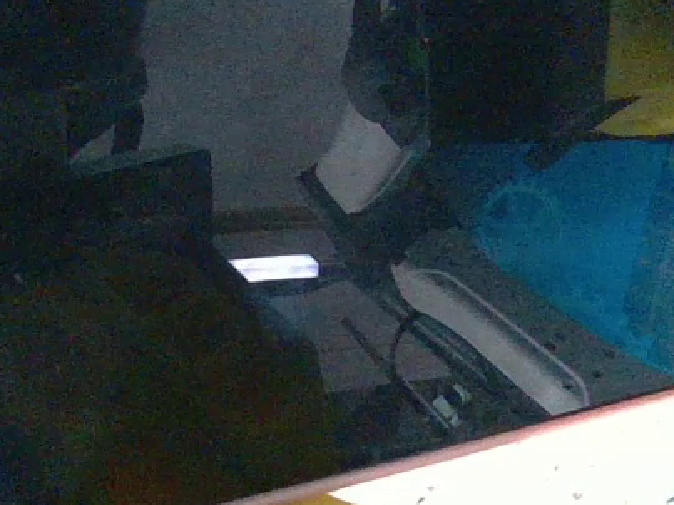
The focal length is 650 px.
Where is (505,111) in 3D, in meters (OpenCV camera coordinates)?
(0.020, -0.017, 0.083)

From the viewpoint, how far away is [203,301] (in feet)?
0.236

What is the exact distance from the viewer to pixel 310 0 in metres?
0.066

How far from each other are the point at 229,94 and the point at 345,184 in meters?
0.018

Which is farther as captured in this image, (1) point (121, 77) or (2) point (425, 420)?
(2) point (425, 420)

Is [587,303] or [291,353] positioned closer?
[291,353]

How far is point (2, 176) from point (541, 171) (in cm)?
6.6

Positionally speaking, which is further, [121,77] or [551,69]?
[551,69]

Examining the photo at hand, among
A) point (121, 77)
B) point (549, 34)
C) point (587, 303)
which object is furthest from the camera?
point (587, 303)

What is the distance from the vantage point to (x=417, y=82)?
7.6 centimetres

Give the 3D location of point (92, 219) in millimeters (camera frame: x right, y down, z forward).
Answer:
(-24, -3, 63)

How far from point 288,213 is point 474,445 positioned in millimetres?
50

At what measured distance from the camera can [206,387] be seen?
0.246ft

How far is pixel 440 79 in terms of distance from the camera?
0.253 feet

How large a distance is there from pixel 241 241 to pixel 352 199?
14 millimetres

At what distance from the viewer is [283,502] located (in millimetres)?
78

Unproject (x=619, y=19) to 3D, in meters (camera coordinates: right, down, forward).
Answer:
(0.035, -0.029, 0.086)

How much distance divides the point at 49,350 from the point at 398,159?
0.045 meters

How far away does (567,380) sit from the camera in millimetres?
105

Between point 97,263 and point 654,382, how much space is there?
0.312ft

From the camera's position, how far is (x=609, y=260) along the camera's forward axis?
4.00 inches

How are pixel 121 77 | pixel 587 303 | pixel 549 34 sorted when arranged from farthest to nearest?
pixel 587 303 → pixel 549 34 → pixel 121 77

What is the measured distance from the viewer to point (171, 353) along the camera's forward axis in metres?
0.072
